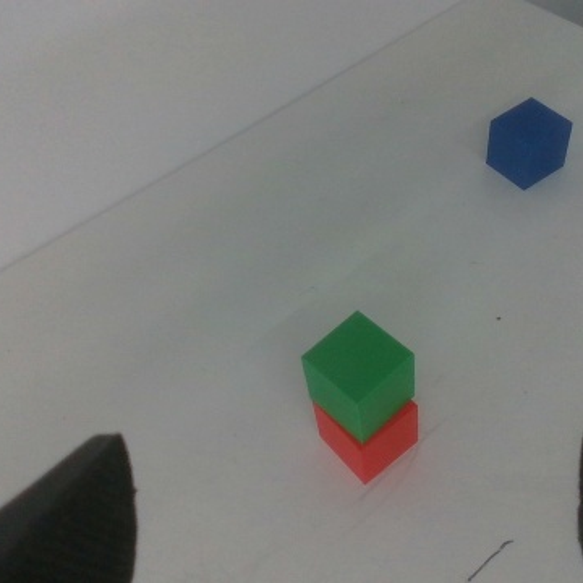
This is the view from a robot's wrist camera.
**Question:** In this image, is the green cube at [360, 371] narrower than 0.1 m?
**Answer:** Yes.

